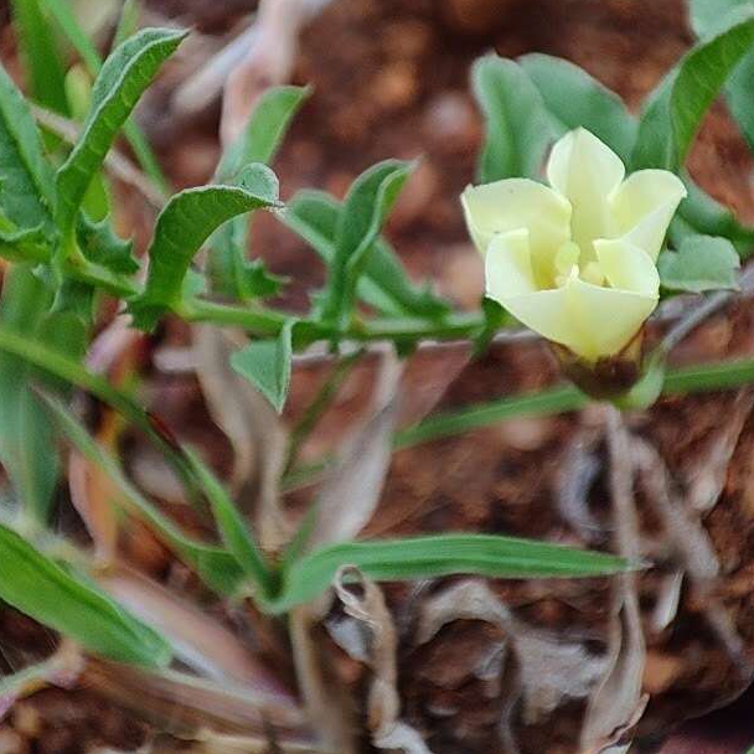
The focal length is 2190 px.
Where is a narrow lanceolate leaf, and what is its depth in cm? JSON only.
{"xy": [442, 561], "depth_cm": 16.8}
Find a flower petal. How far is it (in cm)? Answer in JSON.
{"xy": [585, 185], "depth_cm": 15.9}
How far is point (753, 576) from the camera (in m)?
0.19
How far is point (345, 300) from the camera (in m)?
0.17
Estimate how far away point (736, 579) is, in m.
0.19
